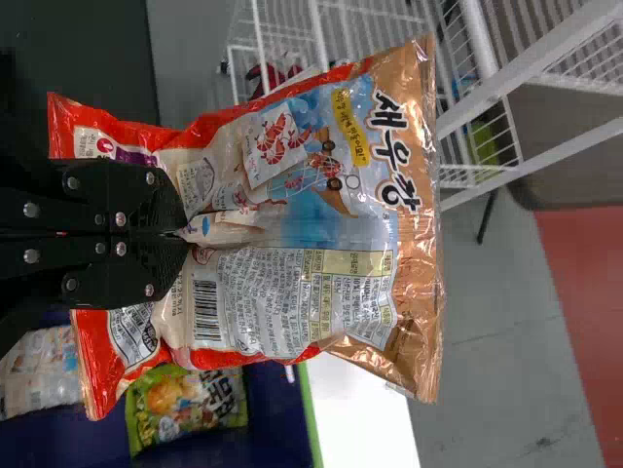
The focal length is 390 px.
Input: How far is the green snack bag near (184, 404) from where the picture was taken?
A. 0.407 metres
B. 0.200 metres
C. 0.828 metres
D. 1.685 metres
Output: A
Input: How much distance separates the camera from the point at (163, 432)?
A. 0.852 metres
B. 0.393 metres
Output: B
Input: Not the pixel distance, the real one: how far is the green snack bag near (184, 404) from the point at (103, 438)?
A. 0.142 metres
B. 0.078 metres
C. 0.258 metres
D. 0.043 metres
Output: B
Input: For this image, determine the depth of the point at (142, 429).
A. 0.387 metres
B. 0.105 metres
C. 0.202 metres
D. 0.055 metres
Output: A
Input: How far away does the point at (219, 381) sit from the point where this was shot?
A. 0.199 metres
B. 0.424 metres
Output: B
